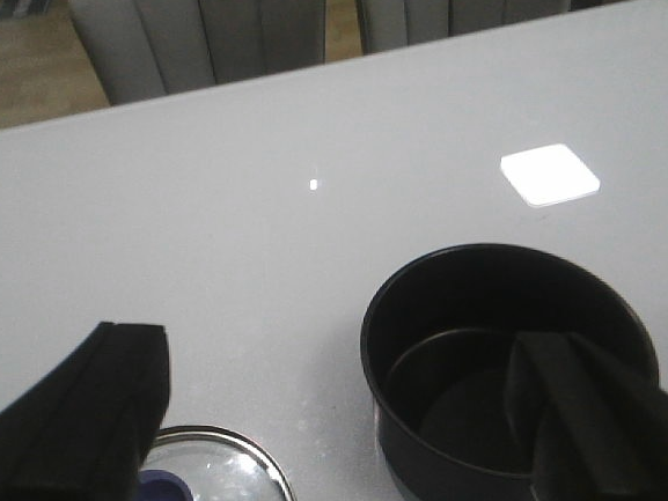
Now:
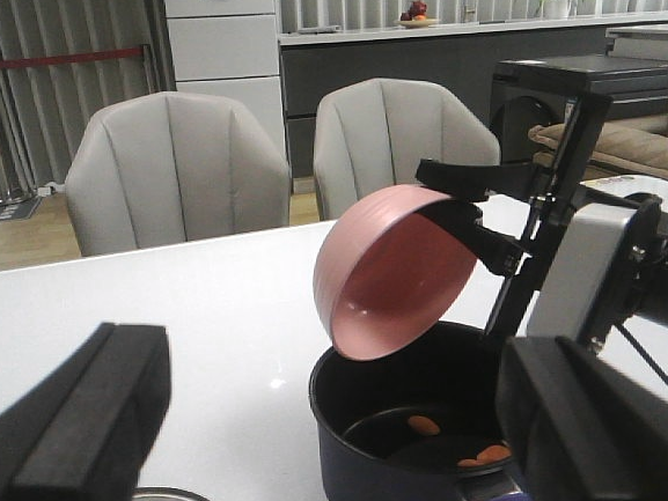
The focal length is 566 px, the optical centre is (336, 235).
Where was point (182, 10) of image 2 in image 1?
out of view
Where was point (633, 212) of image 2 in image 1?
out of view
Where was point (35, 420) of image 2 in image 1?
on the gripper
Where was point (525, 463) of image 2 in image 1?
on the gripper
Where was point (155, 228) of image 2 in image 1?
[176, 52]
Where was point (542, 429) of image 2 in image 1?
on the gripper
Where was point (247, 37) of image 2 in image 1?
out of view
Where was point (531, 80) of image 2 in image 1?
out of view
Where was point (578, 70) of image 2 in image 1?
out of view
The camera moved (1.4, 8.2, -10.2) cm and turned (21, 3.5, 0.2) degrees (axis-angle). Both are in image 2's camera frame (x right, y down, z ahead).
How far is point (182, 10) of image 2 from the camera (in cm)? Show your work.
Same point in image 1: out of view, so can't triangulate
Depth ≈ 291.6 cm
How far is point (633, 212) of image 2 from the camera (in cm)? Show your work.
Same point in image 1: out of view, so can't triangulate
Depth ≈ 23.9 cm
